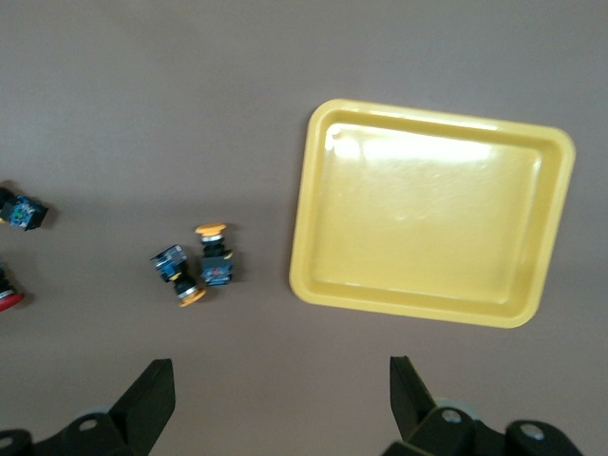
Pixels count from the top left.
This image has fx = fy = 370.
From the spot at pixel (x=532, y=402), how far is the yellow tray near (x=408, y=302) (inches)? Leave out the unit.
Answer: 9.8
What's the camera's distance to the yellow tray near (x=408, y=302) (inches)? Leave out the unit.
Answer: 19.4
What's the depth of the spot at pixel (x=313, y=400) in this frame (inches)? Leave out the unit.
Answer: 21.3
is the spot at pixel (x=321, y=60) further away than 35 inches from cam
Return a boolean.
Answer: False
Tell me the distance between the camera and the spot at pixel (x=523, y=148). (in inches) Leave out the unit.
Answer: 18.6
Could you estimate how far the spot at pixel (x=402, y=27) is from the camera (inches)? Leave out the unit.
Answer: 17.8
